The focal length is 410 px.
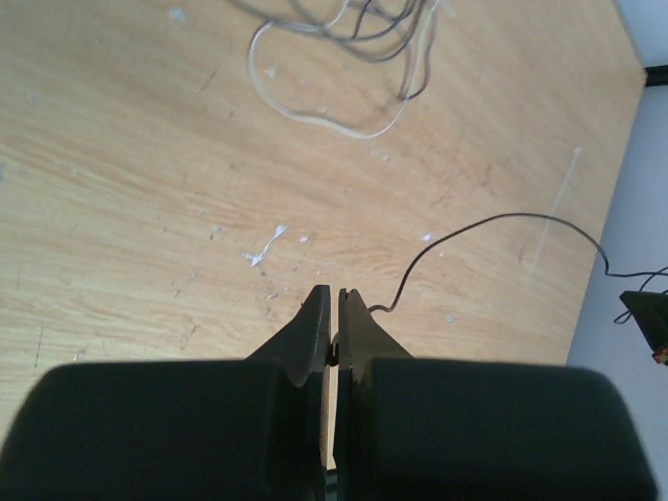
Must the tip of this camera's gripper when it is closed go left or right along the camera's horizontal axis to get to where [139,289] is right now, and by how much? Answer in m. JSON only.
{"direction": "left", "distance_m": 0.115}

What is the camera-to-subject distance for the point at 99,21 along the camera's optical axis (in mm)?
213

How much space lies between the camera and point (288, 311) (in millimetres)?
330

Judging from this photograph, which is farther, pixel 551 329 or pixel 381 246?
pixel 551 329

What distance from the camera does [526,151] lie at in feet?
1.752

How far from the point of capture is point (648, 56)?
2.576 ft

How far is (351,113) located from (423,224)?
0.478 ft

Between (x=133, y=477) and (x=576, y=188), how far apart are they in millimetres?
766

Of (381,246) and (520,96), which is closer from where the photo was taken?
(381,246)

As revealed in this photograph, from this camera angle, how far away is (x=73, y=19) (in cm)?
20.6

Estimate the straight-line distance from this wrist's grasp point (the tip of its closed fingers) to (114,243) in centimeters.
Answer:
15.3

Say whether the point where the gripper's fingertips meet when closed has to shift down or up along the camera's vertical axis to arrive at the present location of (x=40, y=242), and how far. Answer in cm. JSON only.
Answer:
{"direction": "up", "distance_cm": 2.3}

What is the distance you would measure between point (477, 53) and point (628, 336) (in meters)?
0.655

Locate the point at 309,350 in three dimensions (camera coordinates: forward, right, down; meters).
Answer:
(0.086, -0.005, 0.021)

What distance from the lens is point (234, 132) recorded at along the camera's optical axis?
0.273 meters

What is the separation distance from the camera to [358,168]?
35.1 cm

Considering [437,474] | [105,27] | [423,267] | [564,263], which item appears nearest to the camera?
[437,474]

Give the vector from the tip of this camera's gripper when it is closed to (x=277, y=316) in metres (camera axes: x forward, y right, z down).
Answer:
(0.174, -0.039, 0.034)

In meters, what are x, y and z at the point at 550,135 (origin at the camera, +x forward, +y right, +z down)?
(0.571, 0.304, -0.164)

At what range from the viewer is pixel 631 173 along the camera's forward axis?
2.704 feet

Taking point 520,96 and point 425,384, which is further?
point 520,96

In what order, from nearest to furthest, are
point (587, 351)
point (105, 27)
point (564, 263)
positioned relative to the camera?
1. point (105, 27)
2. point (564, 263)
3. point (587, 351)

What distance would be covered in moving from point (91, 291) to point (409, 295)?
294mm

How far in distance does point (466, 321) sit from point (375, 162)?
0.260m

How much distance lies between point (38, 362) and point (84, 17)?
0.186m

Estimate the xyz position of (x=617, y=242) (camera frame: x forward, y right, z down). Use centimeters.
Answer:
(82.1, 57.3, -1.8)

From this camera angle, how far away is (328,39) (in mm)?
307
